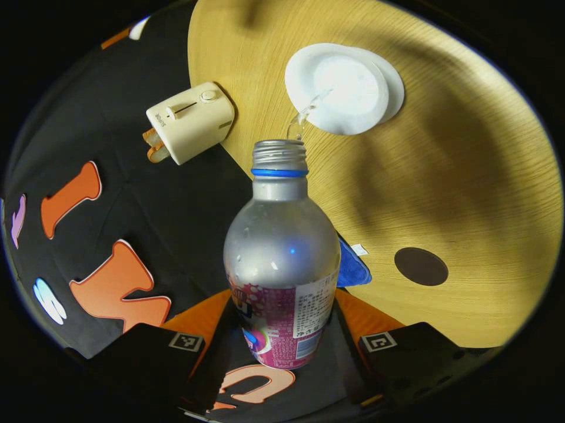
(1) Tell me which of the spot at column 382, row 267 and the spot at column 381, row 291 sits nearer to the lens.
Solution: spot at column 382, row 267
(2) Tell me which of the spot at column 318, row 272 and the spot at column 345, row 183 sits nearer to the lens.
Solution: spot at column 318, row 272
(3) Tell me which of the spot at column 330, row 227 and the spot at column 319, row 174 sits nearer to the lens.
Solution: spot at column 330, row 227
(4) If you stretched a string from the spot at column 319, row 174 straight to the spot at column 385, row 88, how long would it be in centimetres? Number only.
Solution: 19.9
